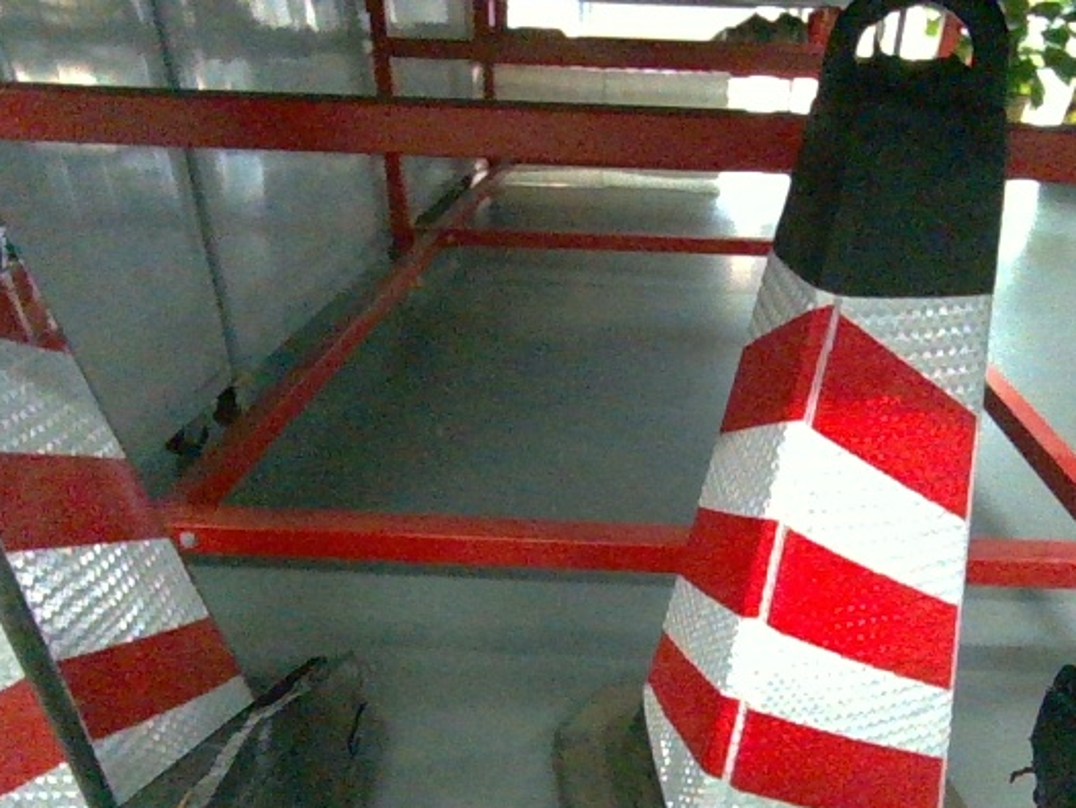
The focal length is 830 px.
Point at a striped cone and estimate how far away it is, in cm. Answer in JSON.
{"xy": [800, 680], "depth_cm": 54.0}
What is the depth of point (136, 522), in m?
0.530
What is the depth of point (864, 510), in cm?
49.6
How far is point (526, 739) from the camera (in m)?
0.824
